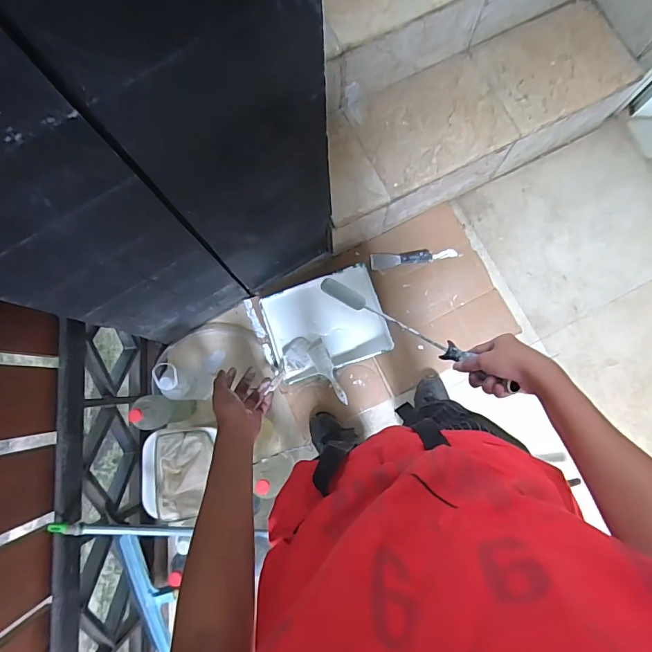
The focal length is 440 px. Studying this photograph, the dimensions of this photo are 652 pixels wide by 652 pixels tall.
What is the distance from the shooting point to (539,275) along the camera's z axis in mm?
1372

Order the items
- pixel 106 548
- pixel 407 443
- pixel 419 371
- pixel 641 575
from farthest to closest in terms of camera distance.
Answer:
1. pixel 419 371
2. pixel 106 548
3. pixel 407 443
4. pixel 641 575

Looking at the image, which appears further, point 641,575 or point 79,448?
point 79,448

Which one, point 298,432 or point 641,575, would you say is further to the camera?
point 298,432

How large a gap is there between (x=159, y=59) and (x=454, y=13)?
2.899 feet

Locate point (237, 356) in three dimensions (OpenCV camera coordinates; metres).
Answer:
(-0.282, 0.096, 1.384)

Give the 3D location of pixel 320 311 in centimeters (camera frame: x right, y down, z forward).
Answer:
(-1.8, -4.6, 135.1)

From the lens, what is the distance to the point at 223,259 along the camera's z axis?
1.07 meters

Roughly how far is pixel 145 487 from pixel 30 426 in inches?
12.47

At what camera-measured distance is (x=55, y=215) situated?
600 mm

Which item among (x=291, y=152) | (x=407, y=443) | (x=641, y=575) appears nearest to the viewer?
(x=641, y=575)

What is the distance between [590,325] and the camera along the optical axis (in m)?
1.35

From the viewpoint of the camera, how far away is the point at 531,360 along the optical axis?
51.1 cm

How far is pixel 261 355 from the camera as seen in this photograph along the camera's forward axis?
1.35 m

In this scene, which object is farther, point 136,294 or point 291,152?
point 136,294

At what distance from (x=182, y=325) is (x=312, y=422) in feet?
1.61

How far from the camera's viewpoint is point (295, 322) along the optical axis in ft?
4.46

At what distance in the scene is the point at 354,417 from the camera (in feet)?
4.37

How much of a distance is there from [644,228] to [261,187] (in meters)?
1.27

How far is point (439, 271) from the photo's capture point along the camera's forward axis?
1378 millimetres

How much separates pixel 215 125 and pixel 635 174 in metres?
1.42

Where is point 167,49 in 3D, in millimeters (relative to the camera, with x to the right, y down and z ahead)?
(-171, -298, 471)

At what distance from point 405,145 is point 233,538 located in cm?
107.6
